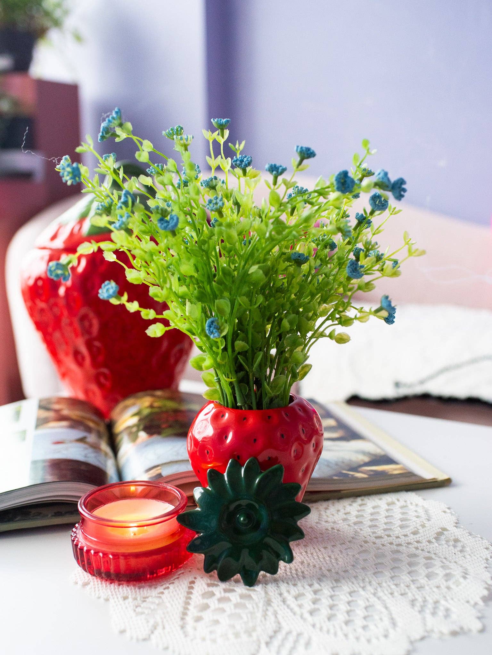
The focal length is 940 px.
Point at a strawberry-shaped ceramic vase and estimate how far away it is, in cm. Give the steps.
Location: (96, 323)
Endpoints: (43, 233), (141, 390)
Apparent span = sqrt((141 - 43)^2 + (390 - 233)^2) = 185 px
True span ≈ 18.3 cm
Depth = focal length * true span / apparent span = 940 * 18.3 / 185 = 93.0 cm
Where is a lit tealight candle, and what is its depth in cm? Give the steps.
Location: (131, 530)
Endpoints: (72, 541), (190, 530)
Apparent span = sqrt((190 - 72)^2 + (541 - 530)^2) = 119 px
True span ≈ 7.8 cm
Depth = focal length * true span / apparent span = 940 * 7.8 / 119 = 61.6 cm
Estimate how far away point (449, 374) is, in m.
1.185
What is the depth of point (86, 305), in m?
0.902
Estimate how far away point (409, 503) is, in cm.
70.9
